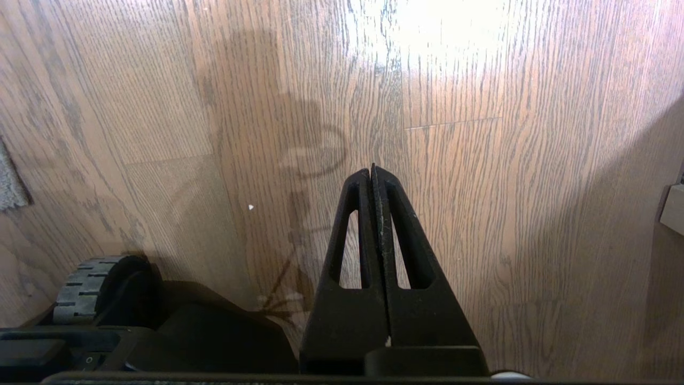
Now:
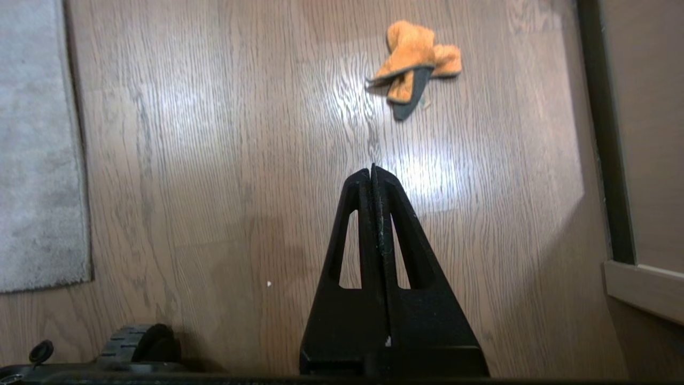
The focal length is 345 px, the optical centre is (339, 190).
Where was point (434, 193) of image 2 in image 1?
[470, 94]
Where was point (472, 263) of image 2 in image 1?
[504, 185]
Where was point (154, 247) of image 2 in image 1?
[96, 164]
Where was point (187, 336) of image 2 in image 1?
[164, 260]
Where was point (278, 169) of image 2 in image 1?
[247, 56]
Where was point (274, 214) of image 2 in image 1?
[249, 122]
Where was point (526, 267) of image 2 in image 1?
[570, 190]
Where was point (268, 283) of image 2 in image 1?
[250, 207]
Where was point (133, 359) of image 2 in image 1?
[98, 308]
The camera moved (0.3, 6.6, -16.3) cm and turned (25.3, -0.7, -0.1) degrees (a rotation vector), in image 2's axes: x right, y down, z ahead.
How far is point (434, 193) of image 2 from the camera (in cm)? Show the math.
Same point in image 1: (470, 94)
Lens distortion: small
Without the rotation = (470, 94) rotated by (-25.3, 0.7, 0.1) degrees = (472, 249)
Parallax in y = 249 - 193 = 56 px
Pixels from centre = 249 - 190 = 59 px
Depth = (focal length · move down - pixels from centre · move ahead) / parallax = (345 · 6.6 - 59 · (-16.3)) / 56 = (2277 - (-961.7)) / 56 = 3238.7 / 56 = 57.8 cm
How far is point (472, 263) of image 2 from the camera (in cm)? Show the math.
Same point in image 1: (504, 185)
Lens distortion: small
Without the rotation = (504, 185) rotated by (-25.3, 0.7, 0.1) degrees = (526, 348)
Parallax in y = 348 - 263 = 85 px
Pixels from centre = 348 - 190 = 158 px
Depth = (focal length · move down - pixels from centre · move ahead) / parallax = (345 · 6.6 - 158 · (-16.3)) / 85 = (2277 - (-2575.4)) / 85 = 4852.4 / 85 = 57.1 cm
